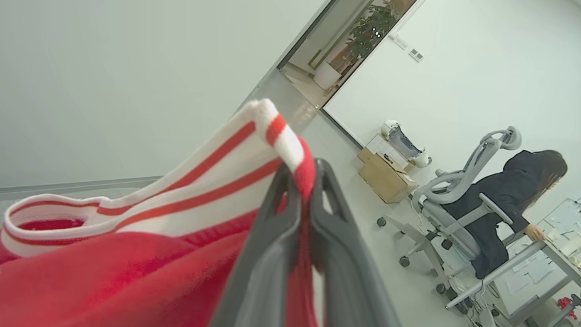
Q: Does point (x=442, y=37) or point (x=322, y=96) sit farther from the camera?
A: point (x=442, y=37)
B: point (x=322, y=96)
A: B
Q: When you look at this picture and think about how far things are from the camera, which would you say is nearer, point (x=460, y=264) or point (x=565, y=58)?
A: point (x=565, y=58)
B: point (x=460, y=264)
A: B
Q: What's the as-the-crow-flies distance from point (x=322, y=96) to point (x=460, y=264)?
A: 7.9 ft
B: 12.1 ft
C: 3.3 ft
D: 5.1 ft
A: A
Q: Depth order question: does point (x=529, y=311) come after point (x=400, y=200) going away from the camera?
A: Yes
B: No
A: B
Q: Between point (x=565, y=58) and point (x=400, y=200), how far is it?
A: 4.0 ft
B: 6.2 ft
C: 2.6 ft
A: B
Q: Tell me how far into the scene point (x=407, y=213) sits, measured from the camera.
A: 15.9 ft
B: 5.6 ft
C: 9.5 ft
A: C
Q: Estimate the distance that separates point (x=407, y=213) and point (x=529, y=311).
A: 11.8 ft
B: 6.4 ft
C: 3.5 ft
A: C
